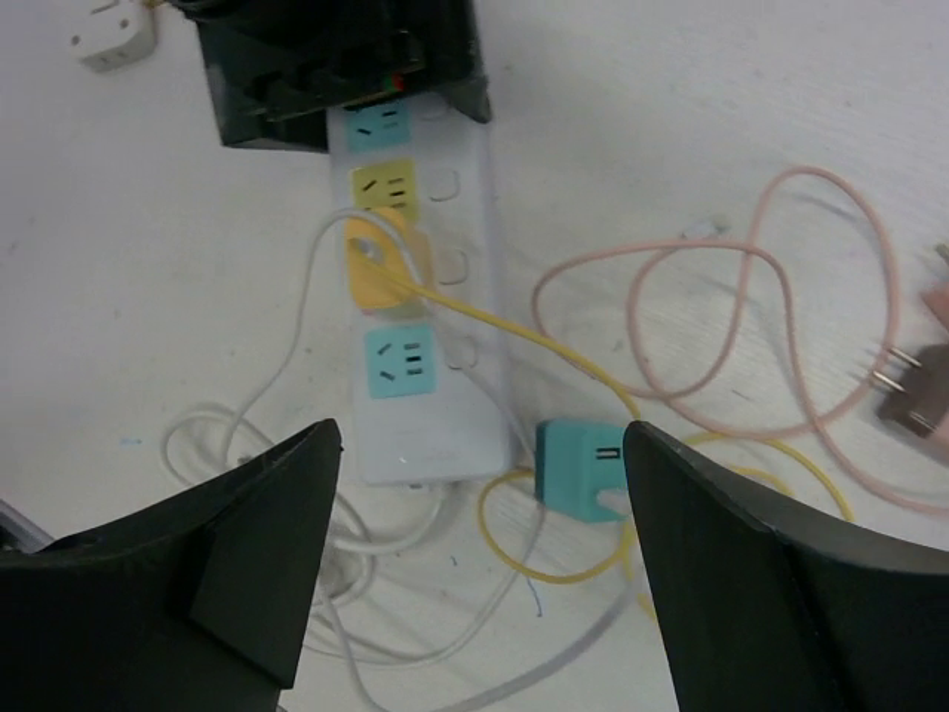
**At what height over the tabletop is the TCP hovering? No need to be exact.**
16cm

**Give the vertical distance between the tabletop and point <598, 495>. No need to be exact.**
4cm

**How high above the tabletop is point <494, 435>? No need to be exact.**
3cm

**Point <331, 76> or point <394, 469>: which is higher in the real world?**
point <331, 76>

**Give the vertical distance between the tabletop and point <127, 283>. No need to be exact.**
0cm

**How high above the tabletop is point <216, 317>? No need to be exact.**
0cm

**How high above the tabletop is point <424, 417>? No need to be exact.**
3cm

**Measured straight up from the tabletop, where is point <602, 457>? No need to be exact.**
4cm

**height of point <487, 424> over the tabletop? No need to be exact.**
3cm

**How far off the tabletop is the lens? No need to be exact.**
30cm

